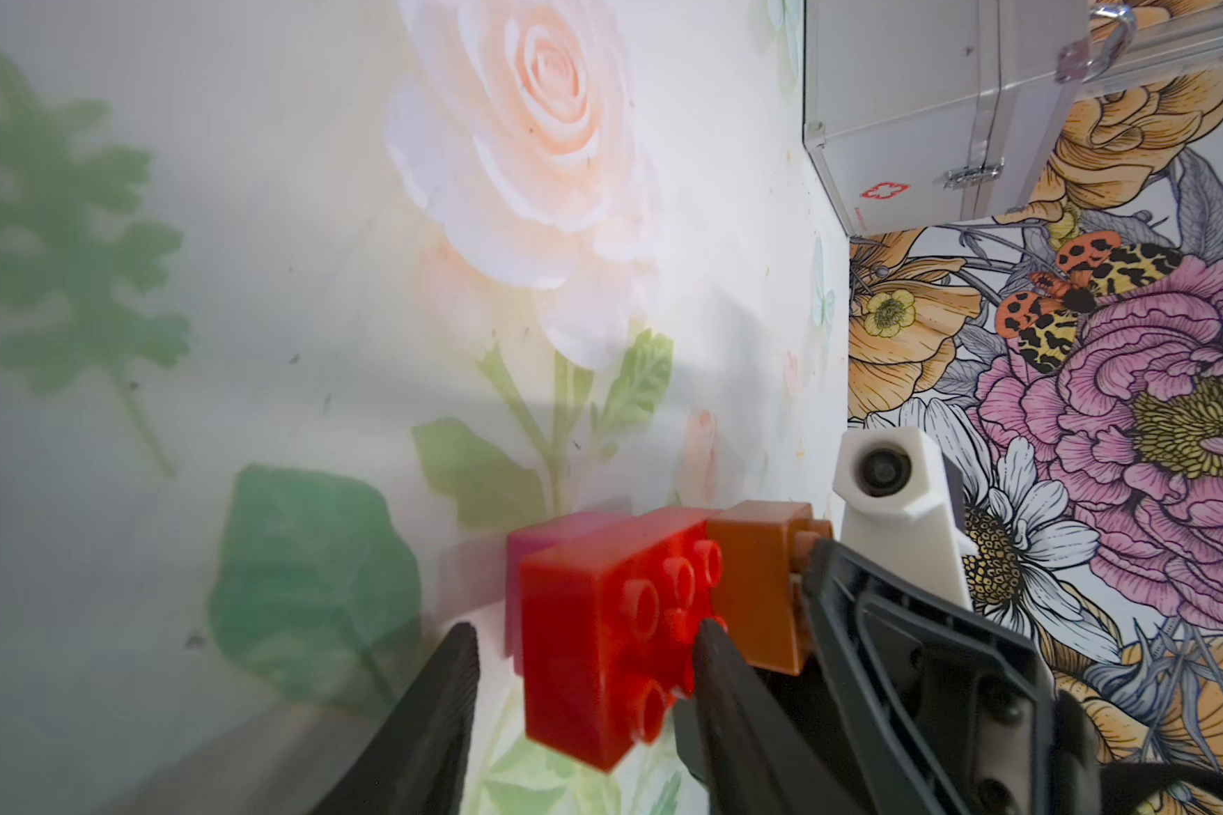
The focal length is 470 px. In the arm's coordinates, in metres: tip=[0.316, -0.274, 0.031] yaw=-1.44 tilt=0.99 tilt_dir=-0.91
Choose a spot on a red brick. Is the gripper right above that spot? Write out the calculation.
Red brick: pixel (601, 633)
Spot straight below the gripper: (589, 650)
Error right in the picture ~ -0.011 m, ignoring height (the point only appears right of the landing spot because of the viewpoint)
Error up in the picture ~ 0.011 m
Picture right, in the arm's axes = (cos(yaw), sin(yaw)) = (cos(-1.44), sin(-1.44)) = (0.130, -0.991)
Picture up, in the arm's axes = (-sin(yaw), cos(yaw)) = (0.991, 0.130)
Move = error right * picture right + error up * picture up = -0.011 * (0.130, -0.991) + 0.011 * (0.991, 0.130) = (0.009, 0.012) m
New position = tip + move = (0.316, -0.274) + (0.009, 0.012) = (0.325, -0.262) m
Length of the move = sqrt(0.009**2 + 0.012**2) = 0.015 m
Lined up (within 0.02 m)? 0.015 < 0.02, so yes
